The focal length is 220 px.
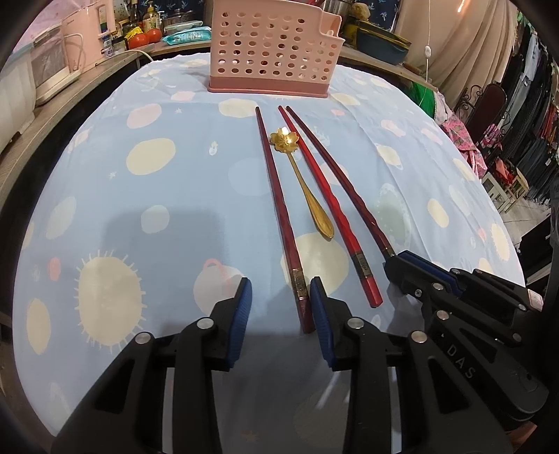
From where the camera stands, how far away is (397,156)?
0.731ft

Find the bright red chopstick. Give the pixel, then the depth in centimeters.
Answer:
(335, 207), 16.2 centimeters

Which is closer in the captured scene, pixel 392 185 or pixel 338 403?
pixel 338 403

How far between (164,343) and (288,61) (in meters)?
0.320

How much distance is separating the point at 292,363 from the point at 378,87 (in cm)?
54.7

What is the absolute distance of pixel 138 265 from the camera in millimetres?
118

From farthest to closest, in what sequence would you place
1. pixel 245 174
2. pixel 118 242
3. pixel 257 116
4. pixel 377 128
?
1. pixel 377 128
2. pixel 257 116
3. pixel 245 174
4. pixel 118 242

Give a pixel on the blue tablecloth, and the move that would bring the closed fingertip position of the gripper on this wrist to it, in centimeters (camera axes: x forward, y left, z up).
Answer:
(140, 196), offset (1.6, 11.3, 5.9)

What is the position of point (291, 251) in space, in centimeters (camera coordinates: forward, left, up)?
(14.0, -0.7, -1.7)

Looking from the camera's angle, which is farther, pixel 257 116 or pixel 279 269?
pixel 257 116

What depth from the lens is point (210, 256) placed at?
0.430ft

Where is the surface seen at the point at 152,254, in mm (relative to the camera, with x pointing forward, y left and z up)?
(125, 85, -18)

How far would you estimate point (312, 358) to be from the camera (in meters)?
0.106

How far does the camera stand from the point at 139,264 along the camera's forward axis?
0.391 feet

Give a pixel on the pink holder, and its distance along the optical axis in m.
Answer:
[269, 52], 0.213 m

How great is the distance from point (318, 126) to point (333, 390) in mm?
248

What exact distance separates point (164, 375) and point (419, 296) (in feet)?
0.459

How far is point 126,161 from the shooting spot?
6.43 inches

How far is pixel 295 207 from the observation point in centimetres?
16.0

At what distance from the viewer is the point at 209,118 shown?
0.208 m
